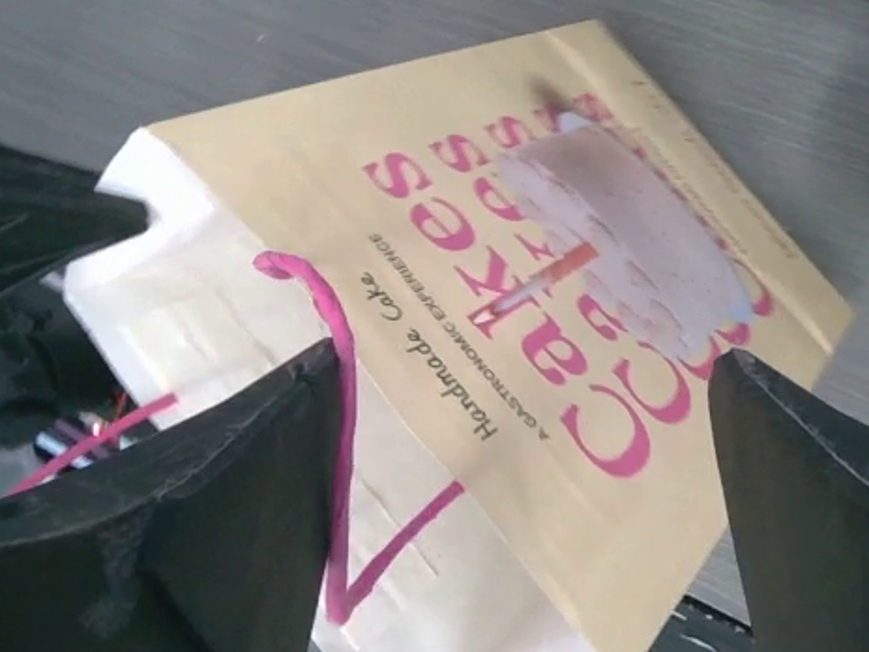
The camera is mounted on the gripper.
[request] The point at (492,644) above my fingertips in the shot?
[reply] No.
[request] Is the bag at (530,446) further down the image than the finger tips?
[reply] Yes.
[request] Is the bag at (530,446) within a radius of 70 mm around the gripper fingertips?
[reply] No.
